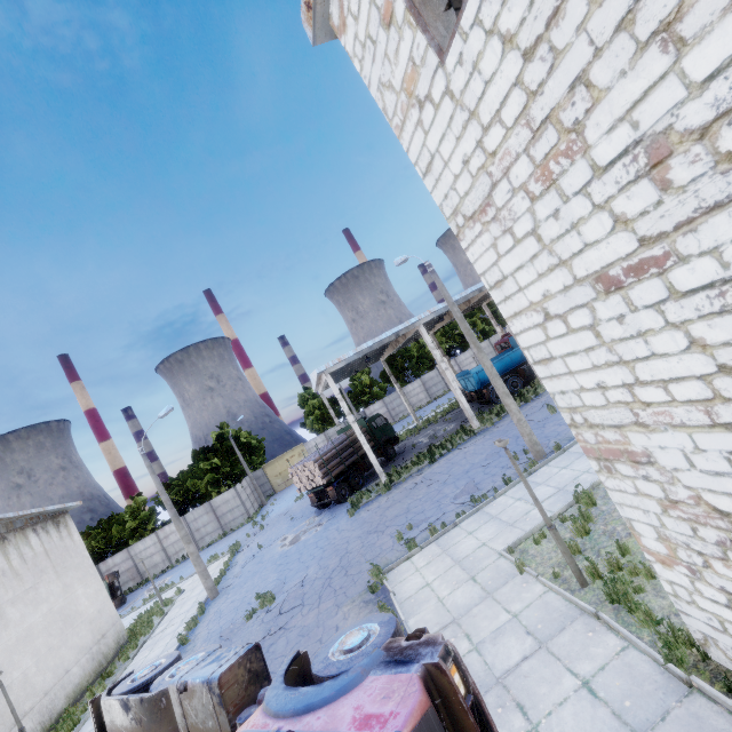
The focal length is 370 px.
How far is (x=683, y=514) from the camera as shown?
4285 mm

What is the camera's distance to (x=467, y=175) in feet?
15.6

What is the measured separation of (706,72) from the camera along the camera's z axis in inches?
93.4

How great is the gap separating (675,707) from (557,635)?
6.61 feet

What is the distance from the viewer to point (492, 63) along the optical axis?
12.1 feet

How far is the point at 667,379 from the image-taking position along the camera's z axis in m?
3.64

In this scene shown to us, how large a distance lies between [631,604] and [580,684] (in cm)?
156

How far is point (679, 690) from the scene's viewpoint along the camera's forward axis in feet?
16.2

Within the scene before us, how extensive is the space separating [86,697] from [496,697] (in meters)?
18.6

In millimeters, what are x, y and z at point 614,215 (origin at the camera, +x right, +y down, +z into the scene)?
(2263, -1368, 3330)

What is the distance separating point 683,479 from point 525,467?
10.9 metres

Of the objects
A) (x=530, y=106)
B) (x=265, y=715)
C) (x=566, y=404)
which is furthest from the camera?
(x=566, y=404)

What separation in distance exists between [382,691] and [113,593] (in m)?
36.9

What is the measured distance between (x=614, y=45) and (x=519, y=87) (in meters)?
0.95

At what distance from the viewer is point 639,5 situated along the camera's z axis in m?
2.50

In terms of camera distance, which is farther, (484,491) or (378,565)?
(484,491)

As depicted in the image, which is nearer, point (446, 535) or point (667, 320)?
point (667, 320)

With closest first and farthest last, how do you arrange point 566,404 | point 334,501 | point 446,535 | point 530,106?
1. point 530,106
2. point 566,404
3. point 446,535
4. point 334,501

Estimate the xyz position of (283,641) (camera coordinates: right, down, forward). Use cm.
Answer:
(-262, 869, 1156)

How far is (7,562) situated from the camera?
15836 mm

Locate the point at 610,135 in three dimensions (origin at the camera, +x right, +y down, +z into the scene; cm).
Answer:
(203, -192, 305)

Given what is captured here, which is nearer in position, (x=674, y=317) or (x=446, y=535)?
(x=674, y=317)

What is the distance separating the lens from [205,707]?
5316 millimetres
